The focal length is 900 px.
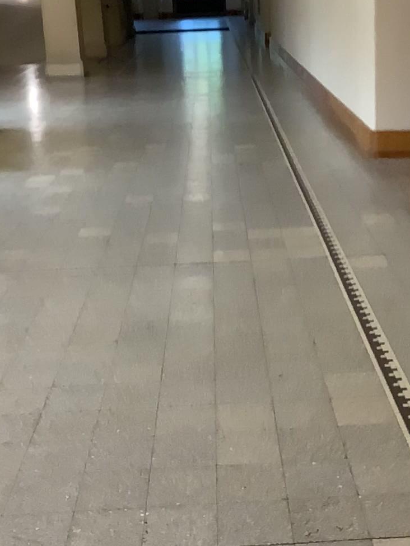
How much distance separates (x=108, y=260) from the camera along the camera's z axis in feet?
15.6

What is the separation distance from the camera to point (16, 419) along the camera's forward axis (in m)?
3.13

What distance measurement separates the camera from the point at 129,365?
11.6 feet

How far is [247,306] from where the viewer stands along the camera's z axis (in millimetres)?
4065

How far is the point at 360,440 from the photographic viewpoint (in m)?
2.88

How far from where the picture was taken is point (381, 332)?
12.1ft

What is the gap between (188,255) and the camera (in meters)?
4.78

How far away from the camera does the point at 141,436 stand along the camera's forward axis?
299 centimetres

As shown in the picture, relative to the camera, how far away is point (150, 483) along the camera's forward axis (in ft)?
8.91
